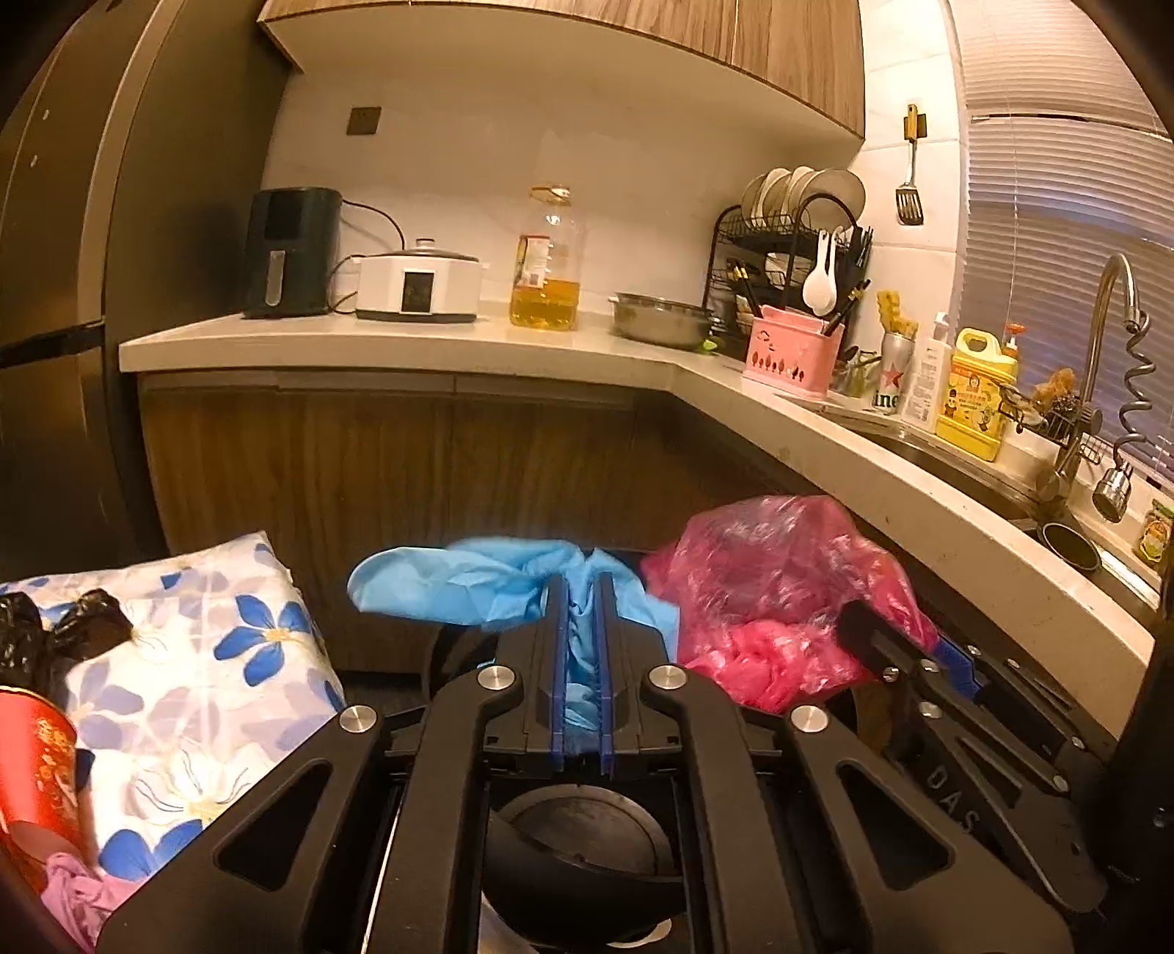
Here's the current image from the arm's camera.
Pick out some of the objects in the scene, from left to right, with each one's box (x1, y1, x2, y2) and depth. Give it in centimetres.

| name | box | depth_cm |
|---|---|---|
| black air fryer | [244, 186, 342, 318] | 73.3 |
| cooking oil bottle | [510, 186, 582, 330] | 94.5 |
| metal bowl | [610, 294, 712, 349] | 102.6 |
| black dish rack | [702, 193, 872, 357] | 112.9 |
| pink utensil holder | [743, 306, 844, 397] | 67.9 |

